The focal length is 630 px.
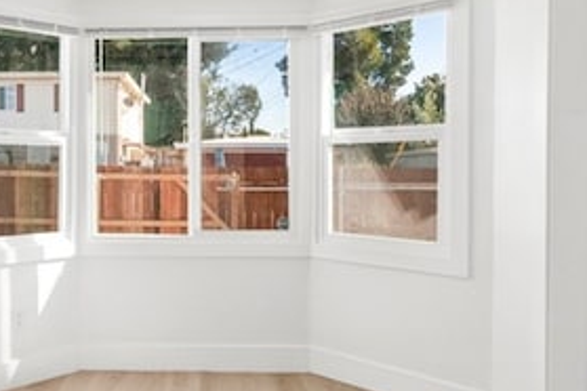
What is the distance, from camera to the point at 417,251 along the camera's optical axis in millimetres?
3354

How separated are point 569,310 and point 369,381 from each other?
1.21 metres

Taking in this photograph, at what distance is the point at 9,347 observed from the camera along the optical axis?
3.19 m

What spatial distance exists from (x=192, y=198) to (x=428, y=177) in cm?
131

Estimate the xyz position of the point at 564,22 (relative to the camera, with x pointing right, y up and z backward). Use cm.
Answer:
(101, 67, -255)

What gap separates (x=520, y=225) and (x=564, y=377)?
0.60 metres

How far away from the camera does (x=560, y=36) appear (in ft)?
8.38

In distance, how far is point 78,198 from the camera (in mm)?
3513

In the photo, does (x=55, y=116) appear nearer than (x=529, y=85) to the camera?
No

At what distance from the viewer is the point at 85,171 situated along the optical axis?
353 cm

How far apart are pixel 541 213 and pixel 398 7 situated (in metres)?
1.29

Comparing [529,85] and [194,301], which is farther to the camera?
[194,301]

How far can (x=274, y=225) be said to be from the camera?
374 cm

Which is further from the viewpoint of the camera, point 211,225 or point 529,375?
point 211,225

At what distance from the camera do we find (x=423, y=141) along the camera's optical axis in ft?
11.0

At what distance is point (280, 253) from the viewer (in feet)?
12.1

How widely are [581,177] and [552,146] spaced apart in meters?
0.16

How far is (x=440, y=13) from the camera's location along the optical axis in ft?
10.7

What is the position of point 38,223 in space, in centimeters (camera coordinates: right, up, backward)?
(-144, -16, -336)

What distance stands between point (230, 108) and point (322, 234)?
2.98 feet

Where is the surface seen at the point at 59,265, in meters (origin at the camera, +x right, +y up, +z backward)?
(-1.34, -0.40, -3.44)
